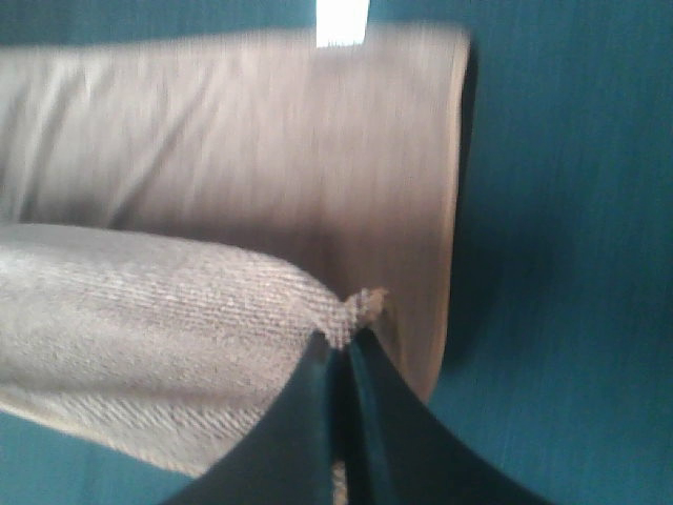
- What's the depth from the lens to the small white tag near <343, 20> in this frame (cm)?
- 25.6 cm
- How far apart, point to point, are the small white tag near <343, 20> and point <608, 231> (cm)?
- 15.3 cm
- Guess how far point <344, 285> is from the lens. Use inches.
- 10.0 in
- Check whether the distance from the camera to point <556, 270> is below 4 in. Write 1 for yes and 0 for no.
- 0
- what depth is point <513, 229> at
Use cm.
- 22.1 cm
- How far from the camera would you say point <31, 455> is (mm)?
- 348 mm
